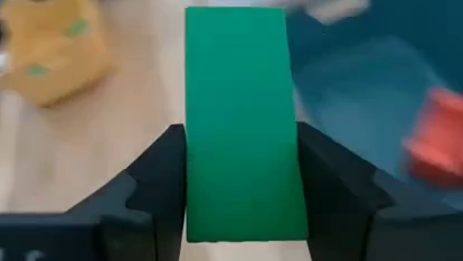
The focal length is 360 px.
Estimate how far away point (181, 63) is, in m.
0.437
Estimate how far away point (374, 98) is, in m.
0.316
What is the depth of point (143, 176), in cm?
7.1
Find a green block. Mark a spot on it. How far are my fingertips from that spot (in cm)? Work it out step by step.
Where the fingertips would meet: at (232, 139), depth: about 10.9 cm
Green block: at (245, 192), depth: about 8.5 cm
Forward = object depth - fingertip depth = 8.5 - 10.9 = -2.4 cm
Right of the fingertips: about 0.1 cm
Down from the fingertips: about 0.8 cm
Total distance = sqrt(forward^2 + right^2 + down^2) = sqrt((-2.4)^2 + 0.1^2 + 0.8^2) = 2.5 cm
